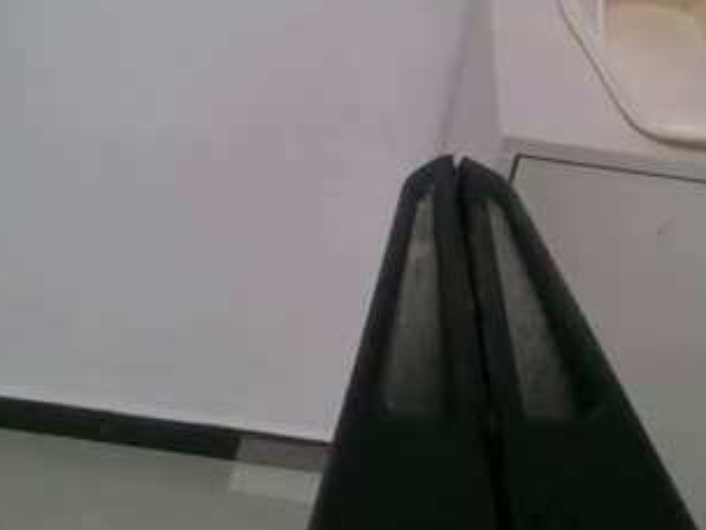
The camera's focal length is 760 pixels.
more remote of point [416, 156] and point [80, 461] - Point [80, 461].
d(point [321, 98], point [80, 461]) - 0.543 m.
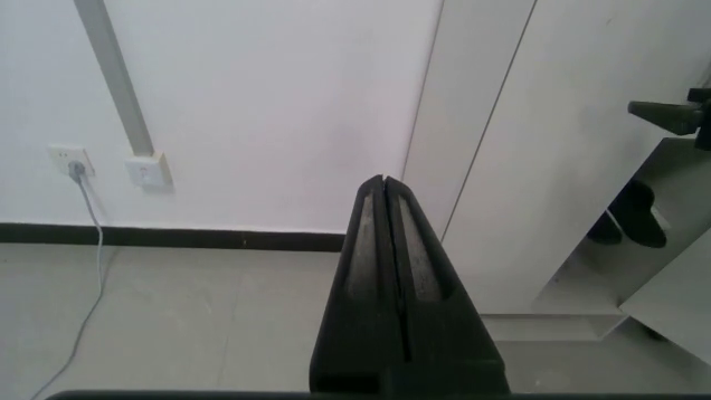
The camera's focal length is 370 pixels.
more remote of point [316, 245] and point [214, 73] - Point [316, 245].
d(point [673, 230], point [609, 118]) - 0.356 m.
